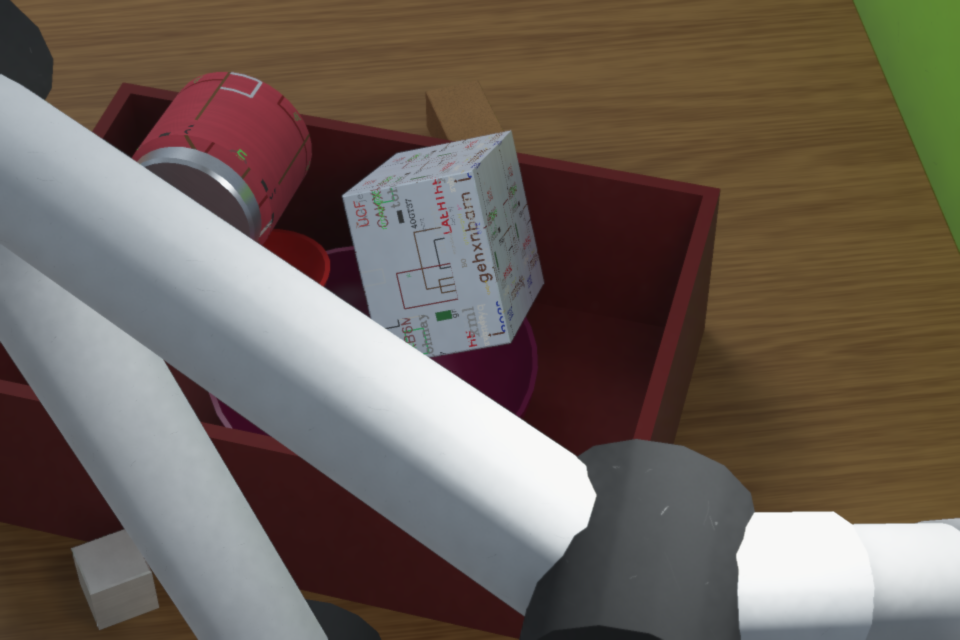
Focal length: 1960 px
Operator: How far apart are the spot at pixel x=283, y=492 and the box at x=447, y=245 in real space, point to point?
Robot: around 15.9 centimeters
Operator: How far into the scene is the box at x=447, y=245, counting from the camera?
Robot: around 102.5 centimeters
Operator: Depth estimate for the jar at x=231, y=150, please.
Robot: around 110.0 centimeters
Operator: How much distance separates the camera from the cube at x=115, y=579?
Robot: around 106.6 centimeters
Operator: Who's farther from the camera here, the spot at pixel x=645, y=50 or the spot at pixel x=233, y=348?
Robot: the spot at pixel x=645, y=50
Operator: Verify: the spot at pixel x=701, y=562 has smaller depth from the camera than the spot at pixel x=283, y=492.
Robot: yes
